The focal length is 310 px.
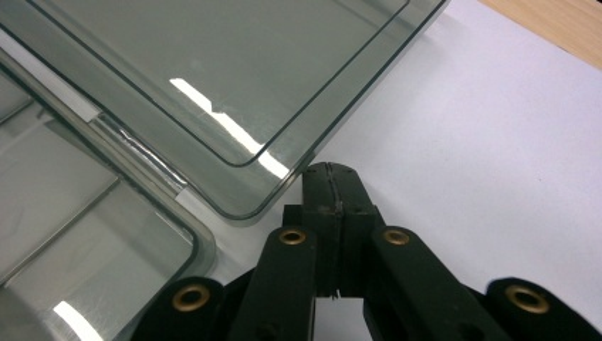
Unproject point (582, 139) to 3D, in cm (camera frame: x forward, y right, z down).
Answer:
(13.6, 12.6, -1.3)

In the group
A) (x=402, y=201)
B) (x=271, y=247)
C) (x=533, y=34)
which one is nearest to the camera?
(x=271, y=247)

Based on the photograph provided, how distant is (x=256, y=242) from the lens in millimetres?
95

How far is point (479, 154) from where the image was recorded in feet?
0.42

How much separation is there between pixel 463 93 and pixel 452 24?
0.04 meters

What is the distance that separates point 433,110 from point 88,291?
0.14 metres

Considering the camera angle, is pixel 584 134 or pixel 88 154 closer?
pixel 88 154

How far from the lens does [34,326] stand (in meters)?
0.09

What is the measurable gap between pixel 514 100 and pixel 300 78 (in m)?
0.10

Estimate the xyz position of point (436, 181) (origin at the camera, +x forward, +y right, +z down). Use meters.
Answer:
(0.123, 0.054, 0.005)

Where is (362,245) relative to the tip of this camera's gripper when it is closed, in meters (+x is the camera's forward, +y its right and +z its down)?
(-0.035, 0.007, 0.012)

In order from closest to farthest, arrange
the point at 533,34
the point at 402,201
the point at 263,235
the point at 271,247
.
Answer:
the point at 271,247 → the point at 263,235 → the point at 402,201 → the point at 533,34

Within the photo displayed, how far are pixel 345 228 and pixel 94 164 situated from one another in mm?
87

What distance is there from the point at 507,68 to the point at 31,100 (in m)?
0.19

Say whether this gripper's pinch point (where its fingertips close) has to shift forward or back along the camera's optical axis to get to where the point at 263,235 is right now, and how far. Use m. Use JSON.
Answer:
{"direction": "back", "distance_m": 0.022}

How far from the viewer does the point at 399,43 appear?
14.2 cm

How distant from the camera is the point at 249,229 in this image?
9.2 cm

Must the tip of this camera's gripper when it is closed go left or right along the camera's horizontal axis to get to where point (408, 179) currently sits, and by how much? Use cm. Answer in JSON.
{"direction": "right", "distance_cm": 3.4}

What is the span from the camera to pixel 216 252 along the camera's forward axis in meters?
0.10

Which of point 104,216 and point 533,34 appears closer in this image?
point 104,216

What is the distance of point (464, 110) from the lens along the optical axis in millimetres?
136

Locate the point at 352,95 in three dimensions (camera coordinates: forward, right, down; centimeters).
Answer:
(12.9, 2.2, -3.1)

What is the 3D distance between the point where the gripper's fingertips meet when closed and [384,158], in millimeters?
30

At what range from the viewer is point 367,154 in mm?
124

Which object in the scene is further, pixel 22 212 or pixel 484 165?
pixel 484 165

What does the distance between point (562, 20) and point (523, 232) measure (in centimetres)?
16.7

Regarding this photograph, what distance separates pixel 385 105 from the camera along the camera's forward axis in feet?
0.44
